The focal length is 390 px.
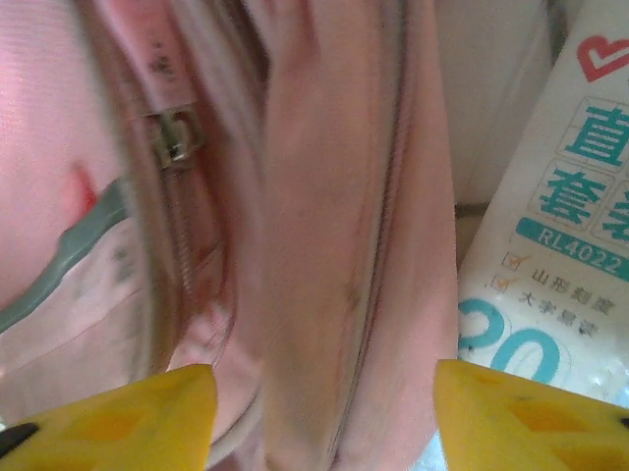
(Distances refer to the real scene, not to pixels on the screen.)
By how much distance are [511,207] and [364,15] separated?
6.2cm

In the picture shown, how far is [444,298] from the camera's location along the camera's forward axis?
105mm

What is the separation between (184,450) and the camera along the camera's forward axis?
75 millimetres

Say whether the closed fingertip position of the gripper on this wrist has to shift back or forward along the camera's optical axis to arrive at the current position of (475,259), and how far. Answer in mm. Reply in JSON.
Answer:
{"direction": "forward", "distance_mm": 20}

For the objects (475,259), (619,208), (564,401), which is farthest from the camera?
(475,259)

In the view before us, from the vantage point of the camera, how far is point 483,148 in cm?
11.0

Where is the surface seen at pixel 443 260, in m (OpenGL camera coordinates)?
(0.034, -0.006, -0.103)

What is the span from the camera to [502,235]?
107mm

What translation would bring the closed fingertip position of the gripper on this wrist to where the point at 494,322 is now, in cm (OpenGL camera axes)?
(5.1, 1.0, -2.0)

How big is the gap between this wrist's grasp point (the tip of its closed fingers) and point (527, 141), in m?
0.08

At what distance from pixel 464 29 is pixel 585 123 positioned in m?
0.04

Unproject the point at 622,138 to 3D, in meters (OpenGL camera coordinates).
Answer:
(0.070, 0.023, -0.088)

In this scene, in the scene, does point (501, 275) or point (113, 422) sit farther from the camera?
point (501, 275)

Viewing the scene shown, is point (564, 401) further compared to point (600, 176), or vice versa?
point (600, 176)

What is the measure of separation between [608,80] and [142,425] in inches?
4.69

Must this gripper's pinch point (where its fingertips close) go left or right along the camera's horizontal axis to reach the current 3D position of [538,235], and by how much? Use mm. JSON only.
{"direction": "right", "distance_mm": 57}

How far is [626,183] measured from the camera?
0.09 metres

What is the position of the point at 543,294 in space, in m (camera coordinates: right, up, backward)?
(0.062, -0.015, -0.104)

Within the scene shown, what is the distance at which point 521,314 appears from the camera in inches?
4.27

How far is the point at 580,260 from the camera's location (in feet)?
0.32

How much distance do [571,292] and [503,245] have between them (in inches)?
0.80

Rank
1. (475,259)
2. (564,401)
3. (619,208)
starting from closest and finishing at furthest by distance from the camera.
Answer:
(564,401), (619,208), (475,259)

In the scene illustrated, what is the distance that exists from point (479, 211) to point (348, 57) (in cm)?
6.2

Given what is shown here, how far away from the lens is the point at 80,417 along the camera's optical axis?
6.8 cm

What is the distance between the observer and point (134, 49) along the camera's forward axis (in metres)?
0.09

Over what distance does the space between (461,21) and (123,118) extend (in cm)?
9.2

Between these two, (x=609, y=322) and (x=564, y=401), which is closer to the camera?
(x=564, y=401)
